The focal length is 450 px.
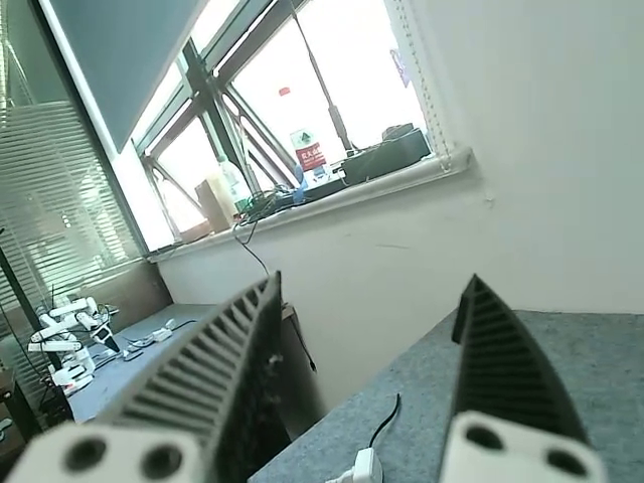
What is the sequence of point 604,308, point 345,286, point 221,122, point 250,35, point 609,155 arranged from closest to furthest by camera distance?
1. point 609,155
2. point 604,308
3. point 345,286
4. point 250,35
5. point 221,122

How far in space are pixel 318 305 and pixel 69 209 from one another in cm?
147.9

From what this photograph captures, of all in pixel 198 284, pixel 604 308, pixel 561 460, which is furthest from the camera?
pixel 198 284

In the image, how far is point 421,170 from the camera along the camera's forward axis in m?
0.73

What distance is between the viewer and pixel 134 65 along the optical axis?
1.34 metres

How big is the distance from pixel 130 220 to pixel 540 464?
2.24 metres

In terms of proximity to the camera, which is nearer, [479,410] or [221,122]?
[479,410]

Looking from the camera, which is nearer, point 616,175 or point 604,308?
point 616,175

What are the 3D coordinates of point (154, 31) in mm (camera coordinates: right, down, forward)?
(-424, -539, 1171)

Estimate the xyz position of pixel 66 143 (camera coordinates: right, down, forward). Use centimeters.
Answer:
(-113.8, -44.2, 205.3)

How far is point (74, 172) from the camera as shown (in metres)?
2.05

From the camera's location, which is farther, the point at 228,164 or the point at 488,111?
the point at 228,164

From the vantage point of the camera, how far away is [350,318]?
1.02 meters

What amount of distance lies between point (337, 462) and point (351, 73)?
676 mm

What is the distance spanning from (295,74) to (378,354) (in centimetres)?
65.8

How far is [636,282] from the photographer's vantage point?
0.55 m

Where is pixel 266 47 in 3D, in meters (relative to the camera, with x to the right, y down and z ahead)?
(-0.127, -0.460, 1.083)

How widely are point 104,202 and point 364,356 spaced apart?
157.4cm

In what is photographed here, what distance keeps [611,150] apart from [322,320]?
2.432ft

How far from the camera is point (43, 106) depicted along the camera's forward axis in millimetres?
2036

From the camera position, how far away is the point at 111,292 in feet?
6.85

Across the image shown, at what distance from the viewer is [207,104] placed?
140.8cm

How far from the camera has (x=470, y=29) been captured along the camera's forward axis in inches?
23.46
